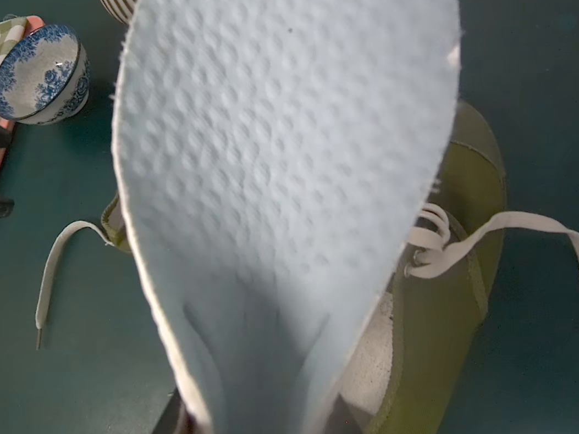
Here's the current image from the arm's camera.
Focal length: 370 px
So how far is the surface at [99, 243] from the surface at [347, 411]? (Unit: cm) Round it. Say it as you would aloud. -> Thirty-four centimetres
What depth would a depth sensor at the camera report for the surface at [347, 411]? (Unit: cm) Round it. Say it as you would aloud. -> Nine centimetres
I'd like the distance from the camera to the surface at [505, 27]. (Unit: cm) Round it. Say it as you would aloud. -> Thirty-four centimetres
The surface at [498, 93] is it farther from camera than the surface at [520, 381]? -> Yep
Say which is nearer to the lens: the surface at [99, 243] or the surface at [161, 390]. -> The surface at [161, 390]
